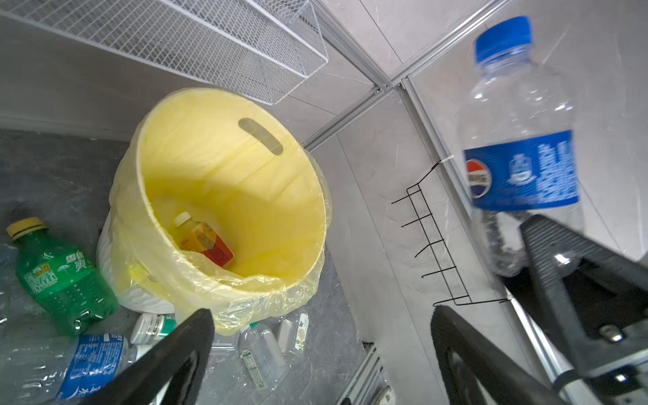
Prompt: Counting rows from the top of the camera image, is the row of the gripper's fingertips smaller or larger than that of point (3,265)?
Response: Larger.

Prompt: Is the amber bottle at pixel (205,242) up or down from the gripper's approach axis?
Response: Down.

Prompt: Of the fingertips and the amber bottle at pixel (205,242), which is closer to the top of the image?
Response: The amber bottle at pixel (205,242).

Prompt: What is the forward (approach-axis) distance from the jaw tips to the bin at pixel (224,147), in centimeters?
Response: 33.5 cm.

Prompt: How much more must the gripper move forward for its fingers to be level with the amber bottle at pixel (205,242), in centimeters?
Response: 30.4 cm.

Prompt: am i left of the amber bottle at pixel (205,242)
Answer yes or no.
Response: No.

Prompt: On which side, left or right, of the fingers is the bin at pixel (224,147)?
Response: Left.

